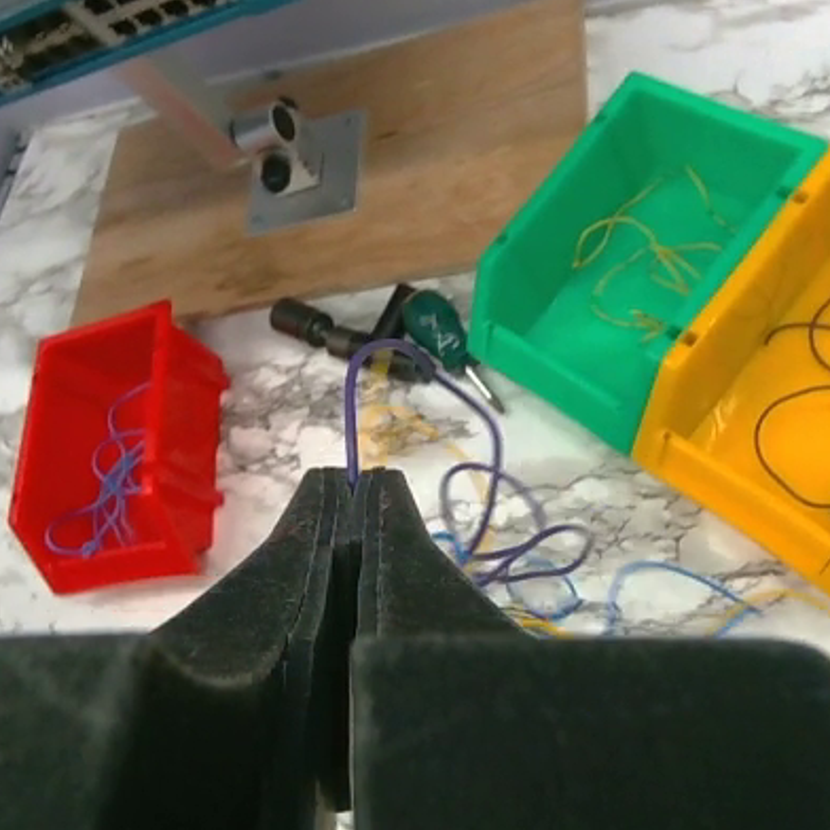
If you covered the right half of this photo with your hand, would most of the yellow bin at (818, 403) still be visible? Answer: no
Suppose the image is mirrored across its vertical midline. Is the red plastic bin at (87, 367) then left or right of centre? Answer: right
